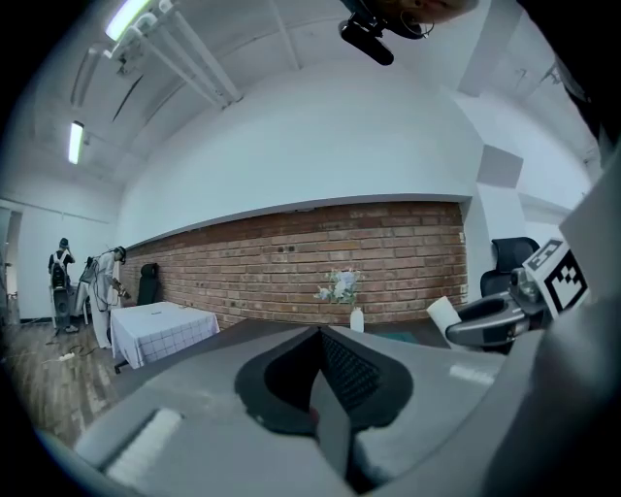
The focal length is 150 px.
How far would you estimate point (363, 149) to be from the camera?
680mm

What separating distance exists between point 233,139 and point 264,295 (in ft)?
3.848

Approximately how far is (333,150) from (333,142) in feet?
0.218

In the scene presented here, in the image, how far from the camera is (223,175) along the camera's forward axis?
0.851m

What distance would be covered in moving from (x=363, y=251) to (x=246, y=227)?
2.480 ft

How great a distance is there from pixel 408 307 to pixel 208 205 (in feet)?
4.587

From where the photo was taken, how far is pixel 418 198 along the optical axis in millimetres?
650

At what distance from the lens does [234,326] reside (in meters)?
0.706

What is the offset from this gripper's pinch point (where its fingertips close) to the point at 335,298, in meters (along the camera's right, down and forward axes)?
(0.085, 0.169, 0.535)

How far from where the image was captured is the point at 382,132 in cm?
66.5

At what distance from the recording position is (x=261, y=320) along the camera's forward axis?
2.688 ft

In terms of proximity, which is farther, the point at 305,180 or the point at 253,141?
the point at 253,141

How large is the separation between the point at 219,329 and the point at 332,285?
91.6 cm

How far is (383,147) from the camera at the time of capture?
2.165 ft

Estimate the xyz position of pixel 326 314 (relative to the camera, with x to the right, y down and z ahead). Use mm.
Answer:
(65, 366, 778)

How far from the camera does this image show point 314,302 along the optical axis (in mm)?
797

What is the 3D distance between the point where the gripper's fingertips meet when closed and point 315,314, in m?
0.749

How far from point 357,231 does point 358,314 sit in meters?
0.433

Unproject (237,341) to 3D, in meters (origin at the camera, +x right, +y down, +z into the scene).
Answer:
(-0.350, 0.413, 0.553)

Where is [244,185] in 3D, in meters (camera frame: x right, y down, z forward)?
(-0.433, -0.392, 0.803)

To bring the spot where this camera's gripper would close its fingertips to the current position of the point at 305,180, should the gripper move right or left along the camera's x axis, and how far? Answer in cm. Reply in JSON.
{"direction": "left", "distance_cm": 5.9}

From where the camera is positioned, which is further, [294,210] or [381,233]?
[294,210]

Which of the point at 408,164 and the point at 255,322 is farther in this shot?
the point at 255,322

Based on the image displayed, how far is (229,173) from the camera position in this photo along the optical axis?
2.759 ft

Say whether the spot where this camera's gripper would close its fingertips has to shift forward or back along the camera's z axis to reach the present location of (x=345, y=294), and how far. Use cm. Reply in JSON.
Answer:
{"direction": "forward", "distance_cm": 48.3}
